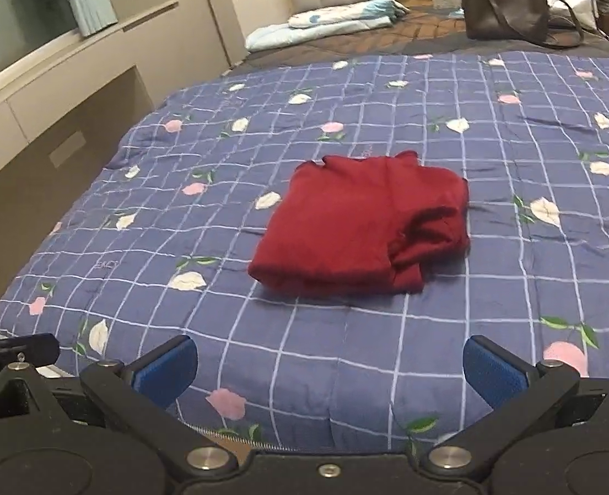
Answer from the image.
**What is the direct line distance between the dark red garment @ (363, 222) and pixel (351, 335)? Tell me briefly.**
Roughly 14.3 centimetres.

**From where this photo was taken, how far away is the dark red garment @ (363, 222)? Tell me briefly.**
I'd estimate 50.8 centimetres.

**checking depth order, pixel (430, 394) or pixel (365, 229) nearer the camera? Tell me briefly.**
Pretty sure it's pixel (430, 394).

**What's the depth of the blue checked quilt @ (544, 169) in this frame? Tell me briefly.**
The depth is 56.5 centimetres.

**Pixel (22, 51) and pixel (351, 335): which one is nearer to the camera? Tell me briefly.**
Pixel (351, 335), I think.

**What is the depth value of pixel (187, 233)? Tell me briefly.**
Approximately 68.5 centimetres.

